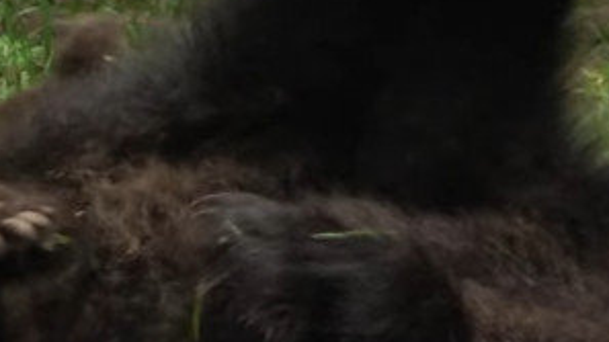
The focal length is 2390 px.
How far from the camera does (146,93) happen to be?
503cm

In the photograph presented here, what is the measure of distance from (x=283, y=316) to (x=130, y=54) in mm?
1199

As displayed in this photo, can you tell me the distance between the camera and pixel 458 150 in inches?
189

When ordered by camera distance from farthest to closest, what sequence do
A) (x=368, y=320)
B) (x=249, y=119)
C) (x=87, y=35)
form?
(x=87, y=35), (x=249, y=119), (x=368, y=320)

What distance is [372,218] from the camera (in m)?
4.50

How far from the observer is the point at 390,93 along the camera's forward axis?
4841mm

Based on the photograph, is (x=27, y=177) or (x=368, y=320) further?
(x=27, y=177)

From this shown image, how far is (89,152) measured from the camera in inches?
195

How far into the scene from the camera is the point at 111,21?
6.80 meters

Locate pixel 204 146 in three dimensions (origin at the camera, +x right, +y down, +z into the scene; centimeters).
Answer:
(-21, -5, 493)

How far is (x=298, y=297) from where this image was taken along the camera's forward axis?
4240 millimetres

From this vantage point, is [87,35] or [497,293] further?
[87,35]

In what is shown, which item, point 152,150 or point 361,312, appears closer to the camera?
point 361,312

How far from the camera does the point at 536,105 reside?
487 cm

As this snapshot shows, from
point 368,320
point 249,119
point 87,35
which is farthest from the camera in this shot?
point 87,35

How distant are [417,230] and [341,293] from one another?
15.9 inches

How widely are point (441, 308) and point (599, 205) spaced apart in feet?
2.37

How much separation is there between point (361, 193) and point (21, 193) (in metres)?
0.67

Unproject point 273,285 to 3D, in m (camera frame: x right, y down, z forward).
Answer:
(-0.05, 0.21, 4.28)

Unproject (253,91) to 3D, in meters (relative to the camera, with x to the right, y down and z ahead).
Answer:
(-0.11, -0.16, 4.93)

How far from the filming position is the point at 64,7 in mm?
11369

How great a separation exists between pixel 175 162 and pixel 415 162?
0.50m

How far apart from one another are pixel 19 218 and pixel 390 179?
2.99 ft
